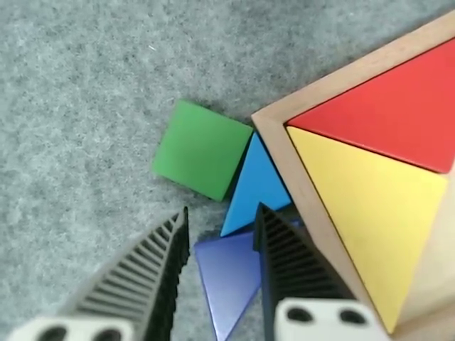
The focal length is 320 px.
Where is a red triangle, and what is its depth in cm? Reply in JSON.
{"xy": [384, 117], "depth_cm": 13.7}
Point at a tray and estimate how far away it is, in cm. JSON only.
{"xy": [281, 152], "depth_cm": 14.0}
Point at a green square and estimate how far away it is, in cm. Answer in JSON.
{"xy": [200, 149], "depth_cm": 14.3}
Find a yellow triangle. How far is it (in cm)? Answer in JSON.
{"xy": [370, 214], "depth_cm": 13.7}
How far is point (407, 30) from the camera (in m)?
0.144
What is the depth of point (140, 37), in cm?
15.7
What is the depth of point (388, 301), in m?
0.135
